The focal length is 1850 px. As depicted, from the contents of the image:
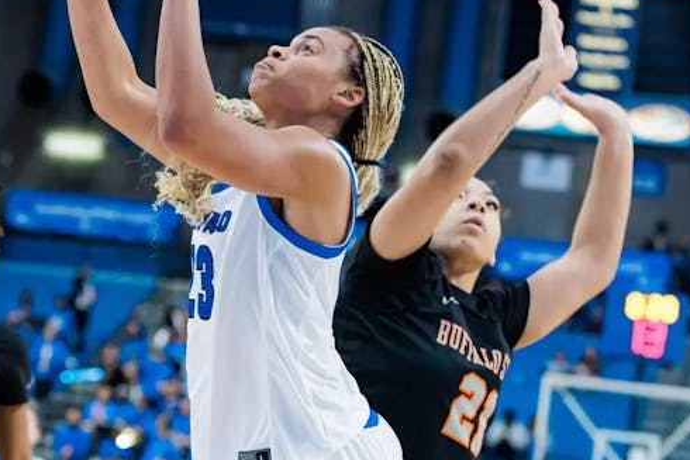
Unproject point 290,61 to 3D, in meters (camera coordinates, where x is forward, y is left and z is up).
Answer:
(3.97, 0.12, 0.36)

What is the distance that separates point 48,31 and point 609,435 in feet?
44.9

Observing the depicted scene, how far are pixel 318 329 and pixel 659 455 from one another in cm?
1651

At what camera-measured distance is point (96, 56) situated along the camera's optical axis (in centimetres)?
441

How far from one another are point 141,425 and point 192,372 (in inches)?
726

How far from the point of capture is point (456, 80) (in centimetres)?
2897

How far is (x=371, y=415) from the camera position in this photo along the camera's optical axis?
3.97 meters

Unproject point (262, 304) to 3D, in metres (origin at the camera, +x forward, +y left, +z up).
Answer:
(3.75, 0.17, -0.15)

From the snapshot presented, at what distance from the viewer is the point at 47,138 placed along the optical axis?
30109 millimetres

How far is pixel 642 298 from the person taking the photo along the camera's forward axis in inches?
964

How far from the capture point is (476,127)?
13.2 ft

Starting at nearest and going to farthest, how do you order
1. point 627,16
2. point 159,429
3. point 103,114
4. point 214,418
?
1. point 214,418
2. point 103,114
3. point 159,429
4. point 627,16

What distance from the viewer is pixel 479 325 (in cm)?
500

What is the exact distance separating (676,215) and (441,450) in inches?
976

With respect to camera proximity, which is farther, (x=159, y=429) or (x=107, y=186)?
(x=107, y=186)

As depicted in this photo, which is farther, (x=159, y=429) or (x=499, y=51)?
(x=499, y=51)

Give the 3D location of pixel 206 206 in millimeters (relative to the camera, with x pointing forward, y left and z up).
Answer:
(4059, 305, 53)

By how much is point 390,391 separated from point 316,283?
92 cm

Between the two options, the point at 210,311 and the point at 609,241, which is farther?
the point at 609,241

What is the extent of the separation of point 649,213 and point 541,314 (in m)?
24.2

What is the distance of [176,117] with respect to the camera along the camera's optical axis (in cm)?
356

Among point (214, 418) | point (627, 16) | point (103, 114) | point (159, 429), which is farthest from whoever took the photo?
point (627, 16)

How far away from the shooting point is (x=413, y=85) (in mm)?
29976
